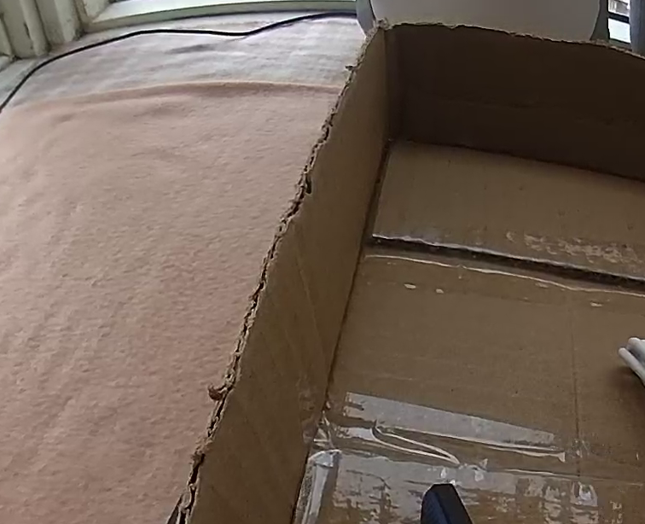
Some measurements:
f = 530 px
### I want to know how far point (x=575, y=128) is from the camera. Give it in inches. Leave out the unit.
8.8

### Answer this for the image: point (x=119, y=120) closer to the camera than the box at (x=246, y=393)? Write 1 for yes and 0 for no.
0

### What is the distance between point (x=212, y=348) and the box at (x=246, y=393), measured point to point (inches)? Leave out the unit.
3.3

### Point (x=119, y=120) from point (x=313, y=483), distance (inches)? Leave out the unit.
10.3

